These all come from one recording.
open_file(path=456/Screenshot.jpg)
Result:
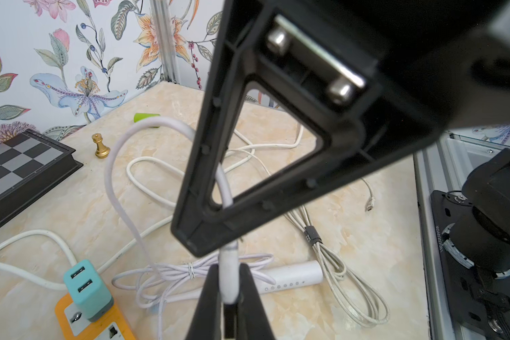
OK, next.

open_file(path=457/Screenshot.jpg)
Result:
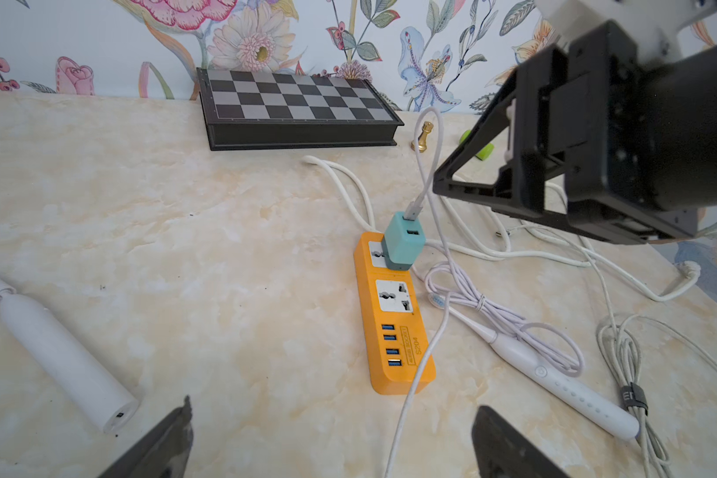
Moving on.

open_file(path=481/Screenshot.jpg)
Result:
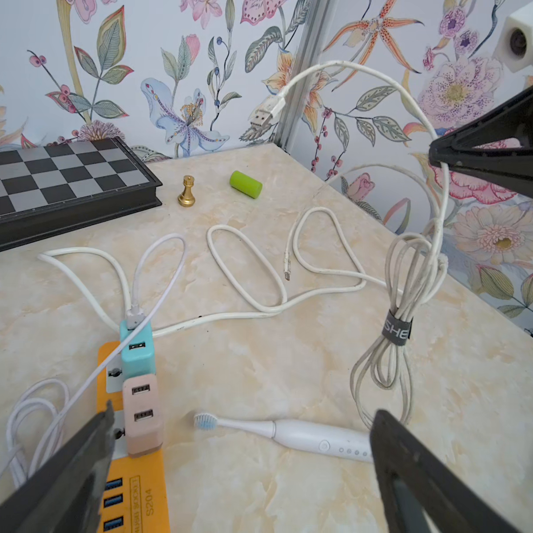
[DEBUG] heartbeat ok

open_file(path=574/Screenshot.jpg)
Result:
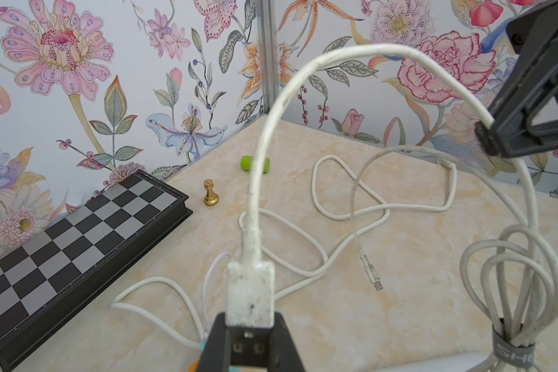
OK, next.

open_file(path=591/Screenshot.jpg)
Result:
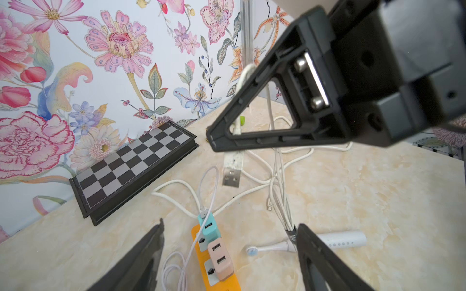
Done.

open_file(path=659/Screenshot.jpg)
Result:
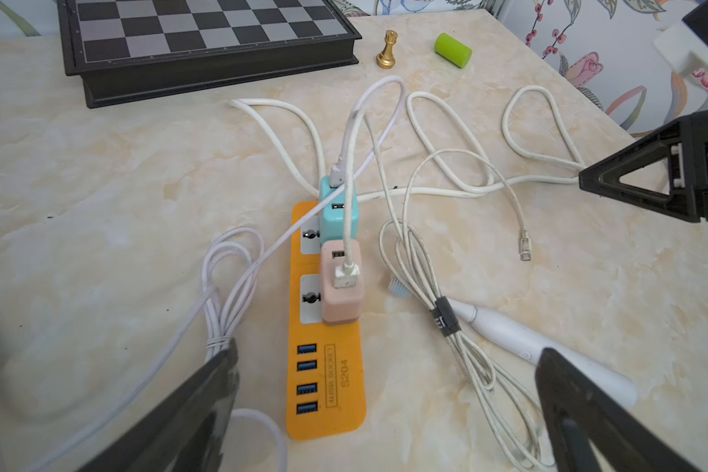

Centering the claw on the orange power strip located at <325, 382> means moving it 4.0 centimetres left and 9.9 centimetres down.
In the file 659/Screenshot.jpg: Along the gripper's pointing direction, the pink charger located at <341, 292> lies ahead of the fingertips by 7.8 centimetres.
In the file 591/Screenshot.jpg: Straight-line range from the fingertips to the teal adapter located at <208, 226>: 19.7 centimetres.
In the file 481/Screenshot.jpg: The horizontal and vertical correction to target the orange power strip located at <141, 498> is 7.4 centimetres left and 15.1 centimetres down.
